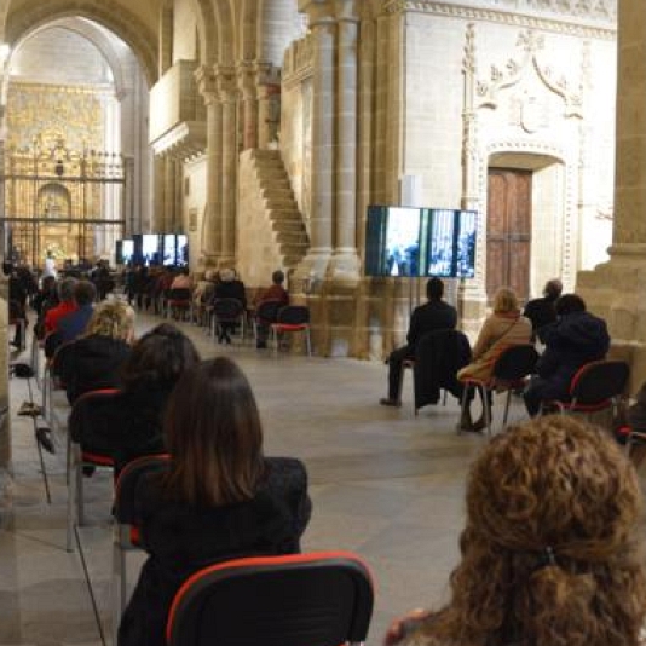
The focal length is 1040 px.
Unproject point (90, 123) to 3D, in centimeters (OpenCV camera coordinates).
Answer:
(-863, -737, 3848)

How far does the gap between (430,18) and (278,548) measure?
1181cm

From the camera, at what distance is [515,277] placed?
600 inches

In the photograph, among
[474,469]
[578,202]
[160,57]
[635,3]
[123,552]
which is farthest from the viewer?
[160,57]

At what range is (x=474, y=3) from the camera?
13635mm

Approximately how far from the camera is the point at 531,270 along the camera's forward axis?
50.4ft

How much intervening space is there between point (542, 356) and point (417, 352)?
174 centimetres

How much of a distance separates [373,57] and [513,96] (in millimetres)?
2006

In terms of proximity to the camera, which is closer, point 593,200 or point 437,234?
point 437,234

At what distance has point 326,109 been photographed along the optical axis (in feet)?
46.5

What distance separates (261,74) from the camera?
19.2m

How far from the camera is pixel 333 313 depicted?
13827 millimetres

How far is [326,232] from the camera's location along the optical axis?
47.2 feet

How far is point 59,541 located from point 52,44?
36211mm

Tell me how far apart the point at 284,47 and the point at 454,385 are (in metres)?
12.3

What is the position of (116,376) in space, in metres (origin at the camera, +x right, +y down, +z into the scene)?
(-1.11, 0.29, 5.59)

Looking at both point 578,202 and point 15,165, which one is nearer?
point 578,202

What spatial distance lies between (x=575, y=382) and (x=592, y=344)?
1.54ft

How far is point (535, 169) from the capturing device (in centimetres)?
1518

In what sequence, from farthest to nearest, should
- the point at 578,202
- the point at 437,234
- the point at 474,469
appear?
the point at 578,202 → the point at 437,234 → the point at 474,469

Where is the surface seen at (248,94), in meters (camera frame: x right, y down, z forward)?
(-1.40, -4.29, 19.48)

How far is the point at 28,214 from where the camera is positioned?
37.5 meters
